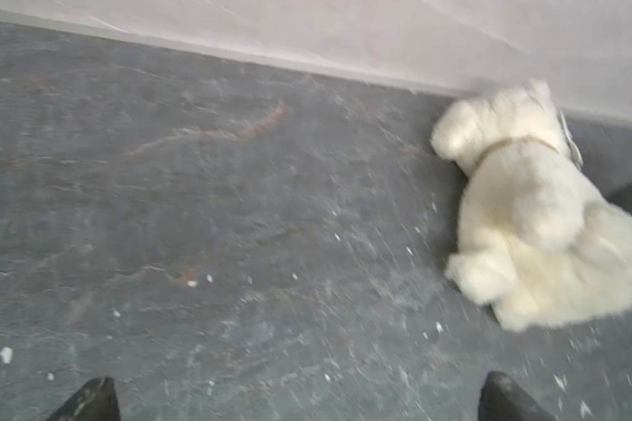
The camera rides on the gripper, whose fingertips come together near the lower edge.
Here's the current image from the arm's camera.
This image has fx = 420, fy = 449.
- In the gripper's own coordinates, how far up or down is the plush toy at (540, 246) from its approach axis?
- Down by 10.9 centimeters
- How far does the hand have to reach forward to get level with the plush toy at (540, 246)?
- 19.8 centimeters
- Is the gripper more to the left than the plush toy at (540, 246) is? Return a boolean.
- True
